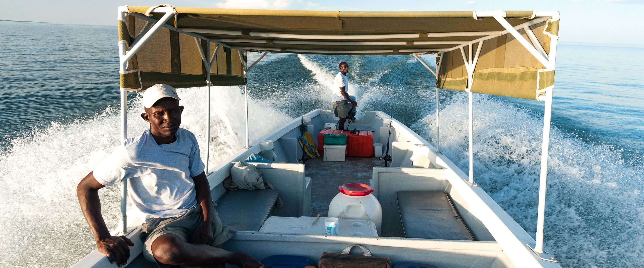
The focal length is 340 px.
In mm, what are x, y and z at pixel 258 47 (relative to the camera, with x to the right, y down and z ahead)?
(-613, -834, 3264)

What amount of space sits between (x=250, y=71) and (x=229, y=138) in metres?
11.1

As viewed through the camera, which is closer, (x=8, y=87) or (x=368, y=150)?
(x=368, y=150)

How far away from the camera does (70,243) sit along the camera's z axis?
485 cm

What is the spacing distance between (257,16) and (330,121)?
5.85m

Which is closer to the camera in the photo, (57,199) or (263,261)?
(263,261)

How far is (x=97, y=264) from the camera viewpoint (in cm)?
135

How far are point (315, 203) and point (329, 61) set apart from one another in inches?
729

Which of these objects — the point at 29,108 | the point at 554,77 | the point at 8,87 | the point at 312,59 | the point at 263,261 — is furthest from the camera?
the point at 312,59

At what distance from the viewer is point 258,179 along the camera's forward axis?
2.91 meters

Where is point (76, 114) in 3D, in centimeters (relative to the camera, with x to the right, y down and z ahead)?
(-849, -67, 1177)

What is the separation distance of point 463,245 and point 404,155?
8.87ft

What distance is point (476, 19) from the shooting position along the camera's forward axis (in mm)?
1715

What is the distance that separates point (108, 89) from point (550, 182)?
673 inches

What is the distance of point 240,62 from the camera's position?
3.70 meters

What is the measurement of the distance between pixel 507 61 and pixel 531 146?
842 centimetres

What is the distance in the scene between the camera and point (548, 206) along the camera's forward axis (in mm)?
6176

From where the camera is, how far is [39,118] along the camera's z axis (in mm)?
11344

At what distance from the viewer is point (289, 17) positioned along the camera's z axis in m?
1.66

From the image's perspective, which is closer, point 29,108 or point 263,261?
point 263,261

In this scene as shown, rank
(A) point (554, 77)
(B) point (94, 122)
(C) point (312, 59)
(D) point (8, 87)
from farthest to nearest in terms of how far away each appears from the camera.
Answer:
(C) point (312, 59) > (D) point (8, 87) > (B) point (94, 122) > (A) point (554, 77)

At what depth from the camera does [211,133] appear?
34.7 ft

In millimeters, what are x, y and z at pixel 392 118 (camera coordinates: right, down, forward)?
(1340, -286, 6430)
